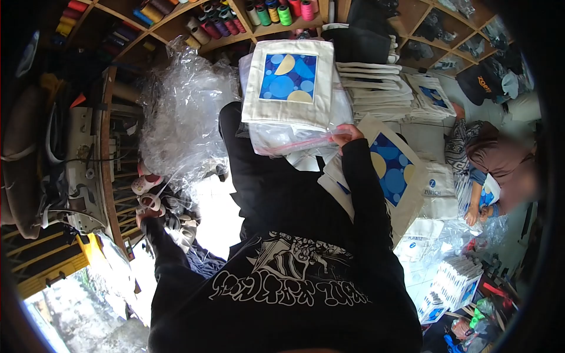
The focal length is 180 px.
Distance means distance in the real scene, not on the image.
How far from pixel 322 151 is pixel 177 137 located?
75.5cm

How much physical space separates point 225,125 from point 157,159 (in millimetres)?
504

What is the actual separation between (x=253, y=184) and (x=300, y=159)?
0.570 m

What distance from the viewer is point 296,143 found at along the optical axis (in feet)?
1.630

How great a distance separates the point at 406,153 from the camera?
1.371 ft

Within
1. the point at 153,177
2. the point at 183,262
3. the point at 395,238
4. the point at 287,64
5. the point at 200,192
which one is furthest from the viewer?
the point at 200,192

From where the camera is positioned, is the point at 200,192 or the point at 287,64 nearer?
the point at 287,64

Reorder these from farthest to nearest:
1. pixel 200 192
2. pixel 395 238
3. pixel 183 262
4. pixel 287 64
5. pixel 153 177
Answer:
1. pixel 200 192
2. pixel 153 177
3. pixel 287 64
4. pixel 183 262
5. pixel 395 238

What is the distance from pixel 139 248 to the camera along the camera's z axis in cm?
135.4

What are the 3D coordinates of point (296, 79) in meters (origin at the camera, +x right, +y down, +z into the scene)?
(0.069, -0.276, 0.449)

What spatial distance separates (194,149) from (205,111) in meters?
0.172

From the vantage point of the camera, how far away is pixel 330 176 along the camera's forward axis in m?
0.441

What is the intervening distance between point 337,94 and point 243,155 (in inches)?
12.41

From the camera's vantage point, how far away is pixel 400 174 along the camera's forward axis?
41.0 cm

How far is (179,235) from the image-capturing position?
120.9 cm

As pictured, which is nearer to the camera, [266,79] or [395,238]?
[395,238]

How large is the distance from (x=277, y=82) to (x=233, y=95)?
25.2 cm

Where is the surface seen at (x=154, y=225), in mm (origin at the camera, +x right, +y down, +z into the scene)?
(-371, 149, 468)

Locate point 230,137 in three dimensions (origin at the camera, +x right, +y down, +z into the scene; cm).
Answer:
(-12.0, -11.8, 50.8)

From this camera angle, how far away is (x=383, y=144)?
0.436 meters

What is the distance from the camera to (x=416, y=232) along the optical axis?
1.967 feet

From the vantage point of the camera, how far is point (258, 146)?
492 mm
